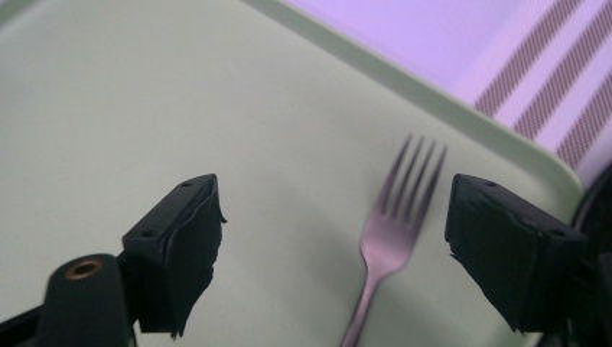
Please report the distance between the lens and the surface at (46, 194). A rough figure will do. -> 18 centimeters
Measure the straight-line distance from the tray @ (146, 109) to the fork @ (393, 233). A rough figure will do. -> 17 centimeters
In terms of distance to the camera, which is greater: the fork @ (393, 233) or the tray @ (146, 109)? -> The tray
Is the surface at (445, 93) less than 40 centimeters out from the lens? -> Yes
